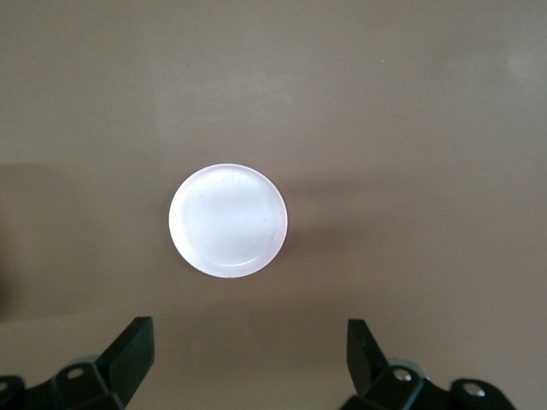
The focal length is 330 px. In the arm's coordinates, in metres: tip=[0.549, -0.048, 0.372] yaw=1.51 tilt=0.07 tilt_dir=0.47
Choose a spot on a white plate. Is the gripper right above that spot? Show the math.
White plate: at (228, 211)
Going straight down, the gripper lands at: (257, 202)
Error right in the image ≈ -0.047 m
Error up in the image ≈ -0.014 m
Image right, in the arm's axes = (cos(yaw), sin(yaw)) = (cos(1.51), sin(1.51)) = (0.061, 0.998)
Image up, in the arm's axes = (-sin(yaw), cos(yaw)) = (-0.998, 0.061)
Move = error right * image right + error up * image up = -0.047 * (0.061, 0.998) + (-0.014) * (-0.998, 0.061) = (0.011, -0.048) m
New position = tip + move = (0.549, -0.048) + (0.011, -0.048) = (0.560, -0.096) m
Length of the move = sqrt(0.011^2 + (-0.048)^2) = 0.049 m
Lined up (within 0.02 m)? 0.049 >= 0.02, so no
